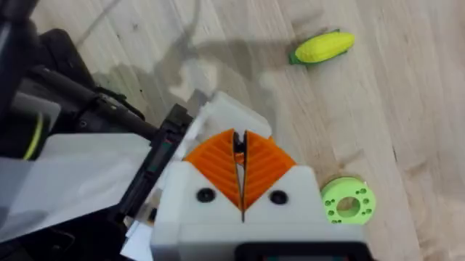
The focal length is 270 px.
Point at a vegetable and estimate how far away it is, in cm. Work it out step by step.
Location: (324, 47)
Endpoints: (289, 58), (354, 37)
Apparent size = sqrt((354 - 289)**2 + (58 - 37)**2) = 68 px
True size ~ 9.1 cm
Depth = focal length * true size / apparent size = 270 * 9.1 / 68 = 36.1 cm
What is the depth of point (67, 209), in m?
0.161
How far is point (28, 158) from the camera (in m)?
0.114
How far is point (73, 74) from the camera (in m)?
0.362
